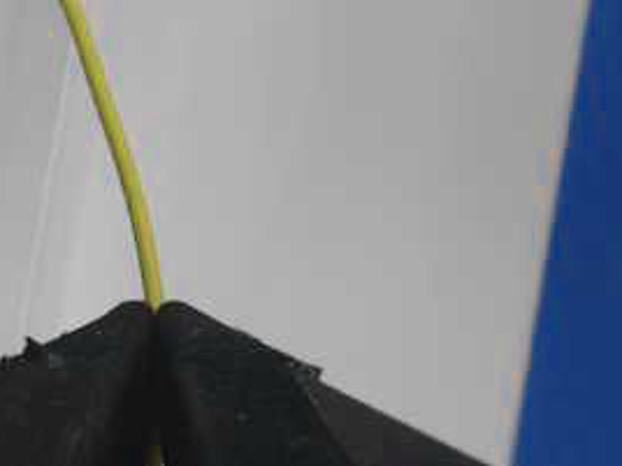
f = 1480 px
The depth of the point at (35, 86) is 226 mm.
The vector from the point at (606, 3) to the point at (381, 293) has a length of 66 mm.
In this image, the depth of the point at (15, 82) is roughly 224 mm.
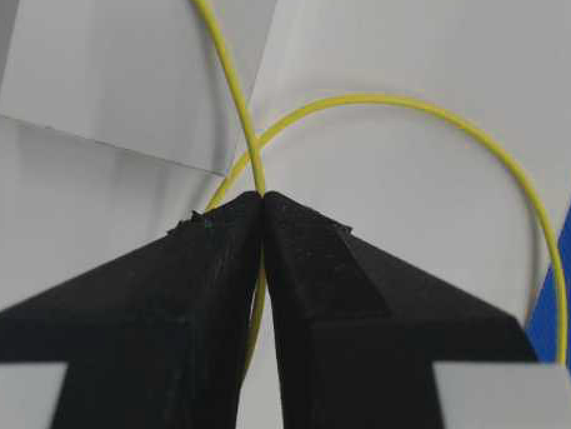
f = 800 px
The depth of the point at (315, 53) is 198 mm.
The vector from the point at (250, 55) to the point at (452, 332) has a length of 116 mm.
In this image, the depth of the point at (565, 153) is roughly 212 mm.
